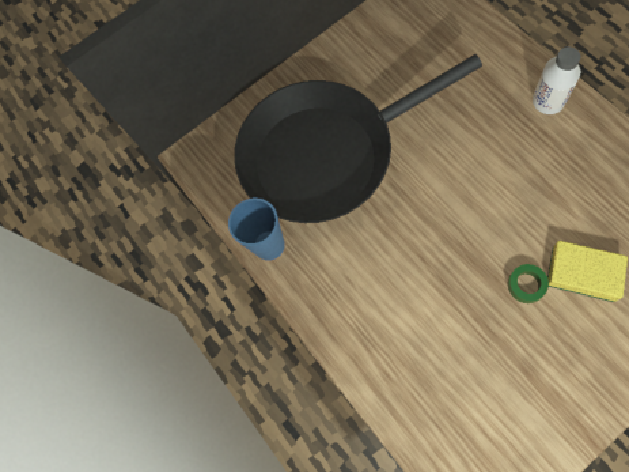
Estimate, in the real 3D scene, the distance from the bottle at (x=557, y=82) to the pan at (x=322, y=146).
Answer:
14.1 inches
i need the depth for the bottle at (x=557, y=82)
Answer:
32.3 inches
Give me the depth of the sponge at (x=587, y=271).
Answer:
31.1 inches
